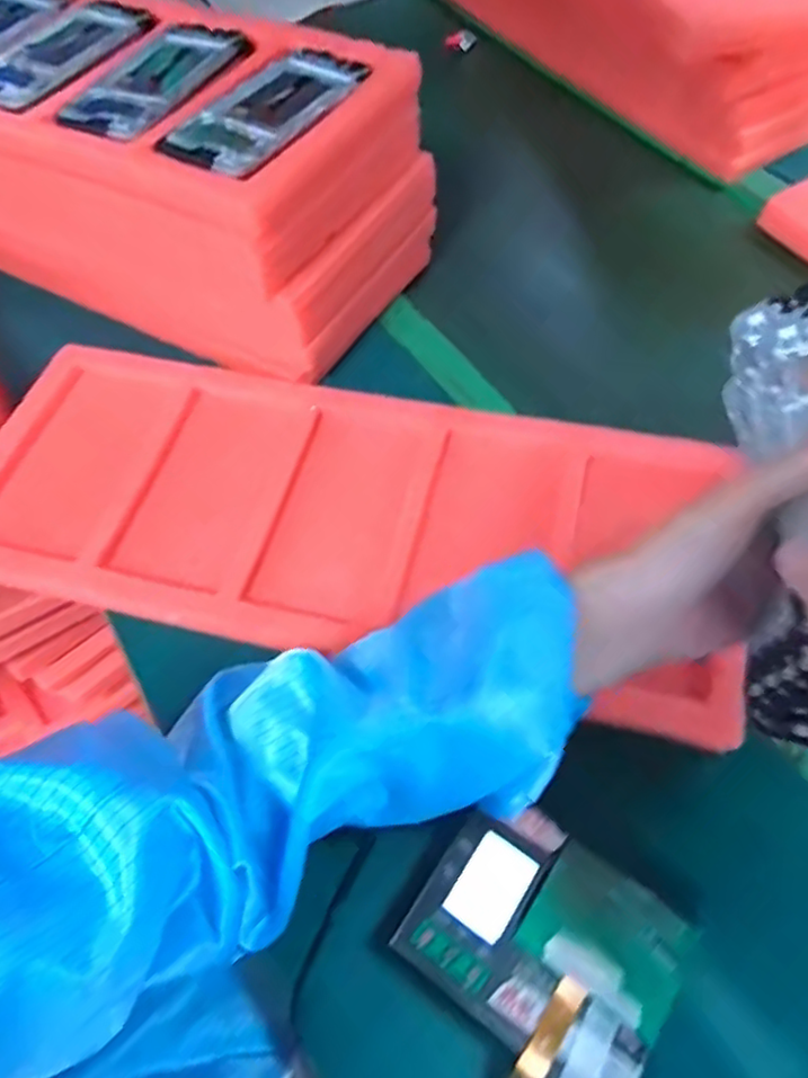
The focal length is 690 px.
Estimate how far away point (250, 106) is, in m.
0.475
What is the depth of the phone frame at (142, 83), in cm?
51.5
